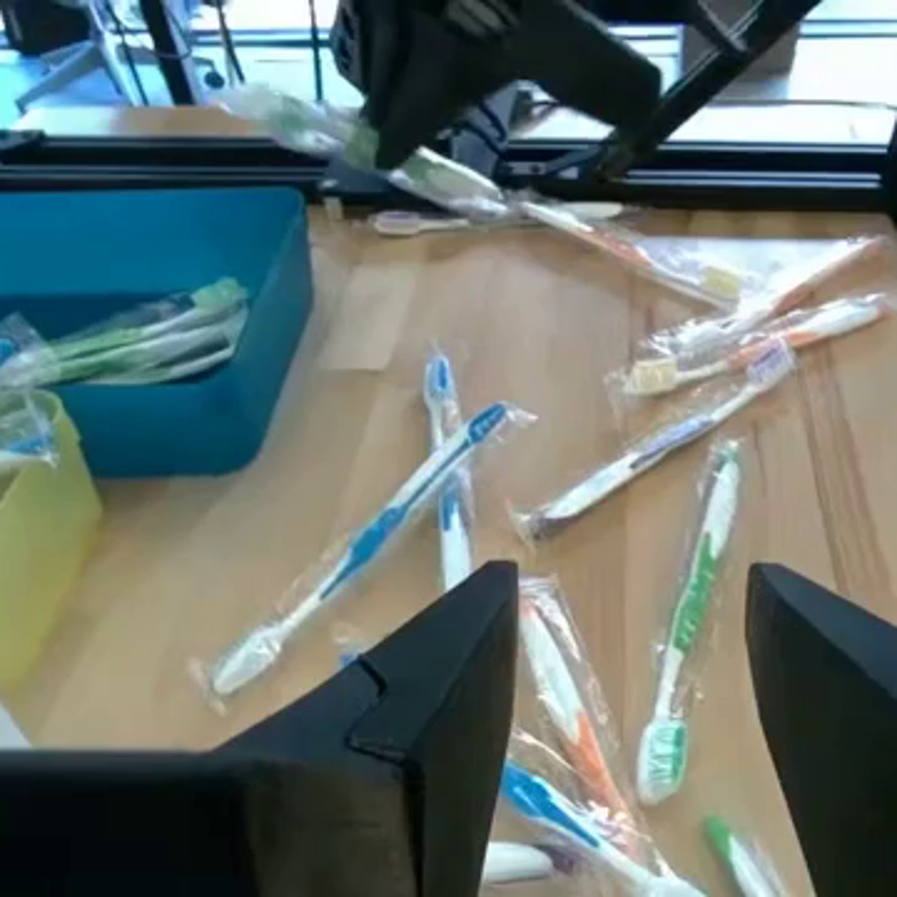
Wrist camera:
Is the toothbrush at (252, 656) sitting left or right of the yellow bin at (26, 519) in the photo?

right

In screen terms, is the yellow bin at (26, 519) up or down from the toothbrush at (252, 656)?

up

